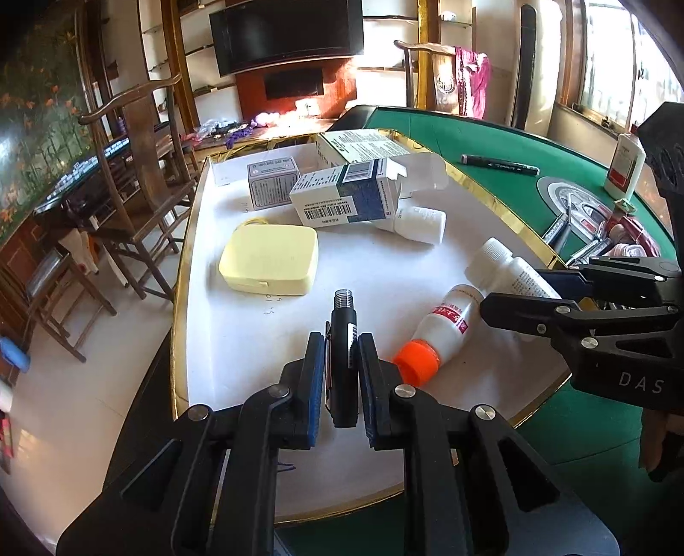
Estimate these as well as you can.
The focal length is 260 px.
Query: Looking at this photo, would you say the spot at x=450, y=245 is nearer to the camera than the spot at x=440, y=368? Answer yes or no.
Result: No
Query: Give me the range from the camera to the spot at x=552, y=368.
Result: 122mm
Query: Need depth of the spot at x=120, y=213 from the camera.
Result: 684mm
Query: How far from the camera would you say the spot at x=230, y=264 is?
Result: 159mm
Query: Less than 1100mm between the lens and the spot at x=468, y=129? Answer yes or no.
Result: Yes
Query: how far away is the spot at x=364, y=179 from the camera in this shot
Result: 170mm
